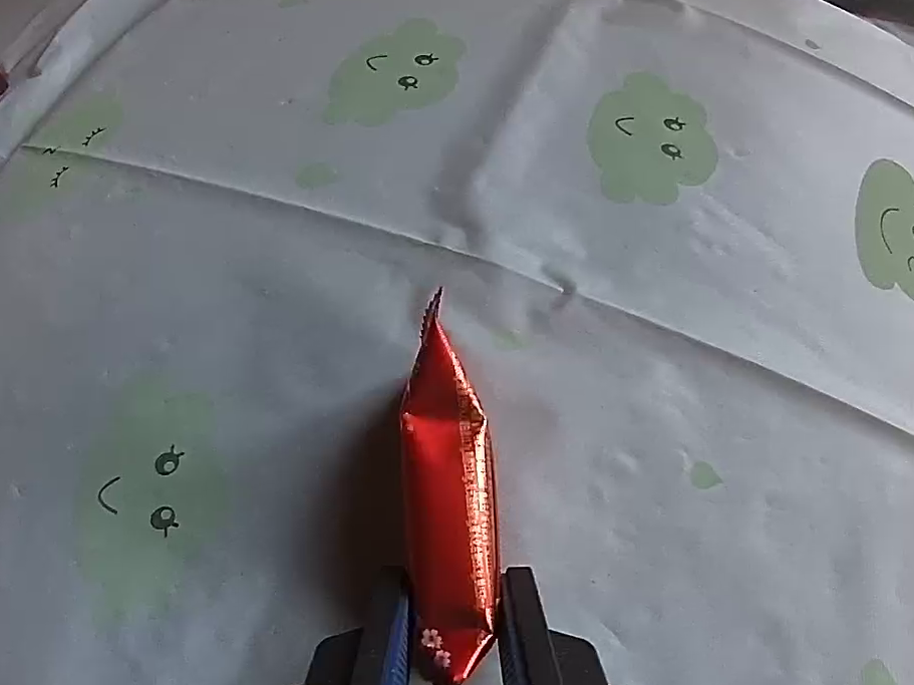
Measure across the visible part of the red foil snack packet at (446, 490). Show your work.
True size: about 1.7 cm
Edges: (403, 493), (496, 488)
Size in pixels = sqrt((496 - 403)^2 + (493 - 488)^2) = 93 px
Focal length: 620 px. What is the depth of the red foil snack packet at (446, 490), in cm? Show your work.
Distance from the camera = focal length * true size / size in pixels = 620 * 1.7 / 93 = 11.3 cm
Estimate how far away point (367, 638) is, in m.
0.091
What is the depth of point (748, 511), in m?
0.139
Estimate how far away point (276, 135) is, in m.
0.184
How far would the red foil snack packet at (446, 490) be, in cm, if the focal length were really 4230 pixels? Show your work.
Distance from the camera = focal length * true size / size in pixels = 4230 * 1.7 / 93 = 77.3 cm
